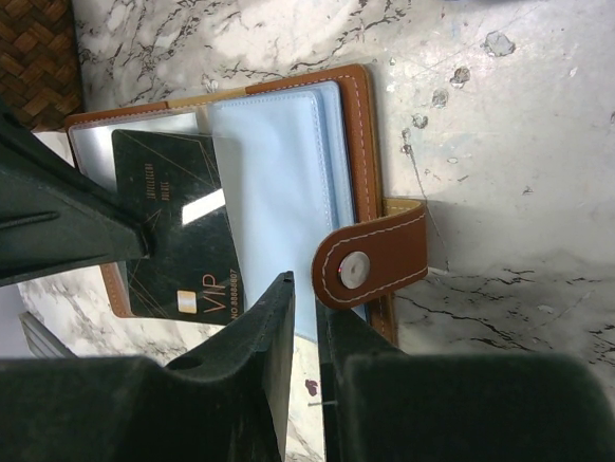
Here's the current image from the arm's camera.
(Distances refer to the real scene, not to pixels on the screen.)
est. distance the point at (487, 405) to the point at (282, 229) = 12.7 centimetres
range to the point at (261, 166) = 15.2 centimetres
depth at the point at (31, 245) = 17.4 centimetres
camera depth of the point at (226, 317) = 19.1 centimetres
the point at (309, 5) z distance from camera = 13.2 centimetres
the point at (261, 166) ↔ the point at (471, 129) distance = 7.5 centimetres
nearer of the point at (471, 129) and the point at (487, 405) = The point at (487, 405)
